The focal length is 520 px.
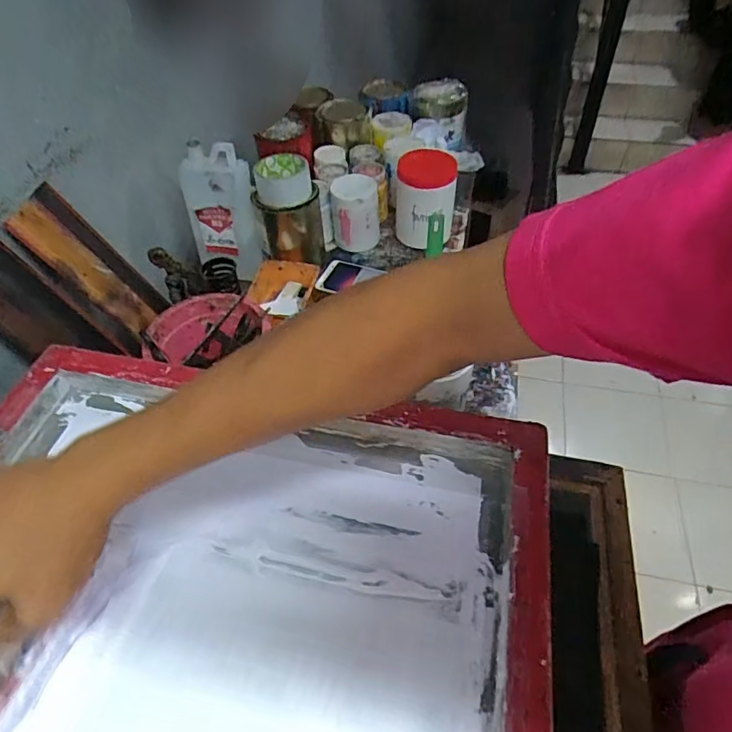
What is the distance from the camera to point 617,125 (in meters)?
2.368

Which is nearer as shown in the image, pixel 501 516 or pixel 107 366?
pixel 501 516

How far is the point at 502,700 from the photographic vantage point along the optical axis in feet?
1.103

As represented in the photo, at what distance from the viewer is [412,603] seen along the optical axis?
39.9 cm

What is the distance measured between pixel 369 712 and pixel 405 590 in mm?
84

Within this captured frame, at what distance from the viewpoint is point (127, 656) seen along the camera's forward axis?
372mm

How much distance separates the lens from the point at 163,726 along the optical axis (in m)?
0.349

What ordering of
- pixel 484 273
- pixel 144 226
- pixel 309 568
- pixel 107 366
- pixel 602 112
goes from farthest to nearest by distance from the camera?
pixel 602 112 > pixel 144 226 > pixel 107 366 > pixel 309 568 > pixel 484 273

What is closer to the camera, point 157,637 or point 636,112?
point 157,637

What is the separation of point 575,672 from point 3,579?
37.6cm

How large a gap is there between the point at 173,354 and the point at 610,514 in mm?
542

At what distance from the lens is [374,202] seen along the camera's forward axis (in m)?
0.881

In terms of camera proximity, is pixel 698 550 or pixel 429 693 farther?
pixel 698 550

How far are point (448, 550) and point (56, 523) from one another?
28.4 cm

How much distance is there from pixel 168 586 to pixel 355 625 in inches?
5.88

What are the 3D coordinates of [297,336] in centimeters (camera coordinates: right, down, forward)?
(-4.0, -1.7, 30.5)

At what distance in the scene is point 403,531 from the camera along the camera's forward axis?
0.438m

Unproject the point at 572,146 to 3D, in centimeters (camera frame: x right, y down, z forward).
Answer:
(88.1, -93.7, 221.8)

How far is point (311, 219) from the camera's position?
0.852 m

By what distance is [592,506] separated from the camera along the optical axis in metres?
0.459

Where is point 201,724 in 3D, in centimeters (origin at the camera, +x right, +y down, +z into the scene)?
(-11.1, 24.1, 35.0)

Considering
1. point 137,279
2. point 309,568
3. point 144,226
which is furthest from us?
point 144,226

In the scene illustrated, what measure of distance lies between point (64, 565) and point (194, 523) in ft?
0.509
